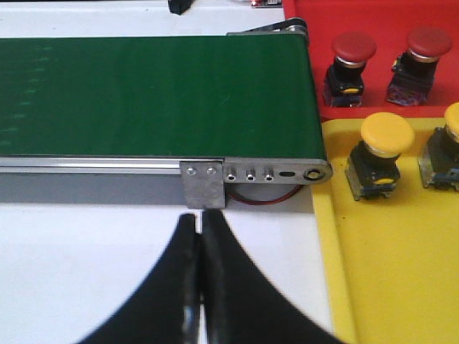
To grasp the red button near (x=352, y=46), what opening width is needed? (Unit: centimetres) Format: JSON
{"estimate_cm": 3.7}
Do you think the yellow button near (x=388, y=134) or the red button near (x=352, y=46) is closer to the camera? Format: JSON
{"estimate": "yellow button"}
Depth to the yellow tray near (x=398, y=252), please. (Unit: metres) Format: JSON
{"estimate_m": 0.325}
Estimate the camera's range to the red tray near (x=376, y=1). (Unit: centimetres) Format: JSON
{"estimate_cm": 54.0}
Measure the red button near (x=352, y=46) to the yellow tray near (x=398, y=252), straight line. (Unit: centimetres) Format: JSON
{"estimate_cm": 17.7}
